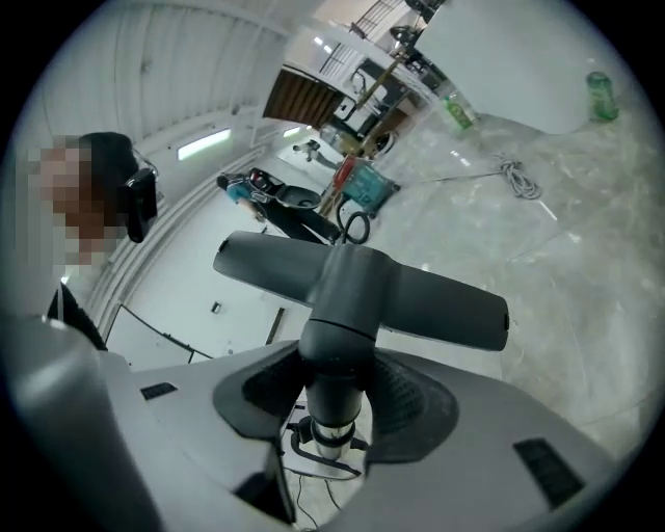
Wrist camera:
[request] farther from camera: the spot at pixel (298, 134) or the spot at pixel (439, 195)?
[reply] the spot at pixel (298, 134)
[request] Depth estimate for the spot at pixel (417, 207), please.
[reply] 0.74 m
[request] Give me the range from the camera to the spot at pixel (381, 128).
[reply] 2.21 m
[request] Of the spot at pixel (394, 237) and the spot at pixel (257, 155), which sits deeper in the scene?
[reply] the spot at pixel (257, 155)
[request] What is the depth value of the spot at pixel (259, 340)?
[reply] 2.18 m
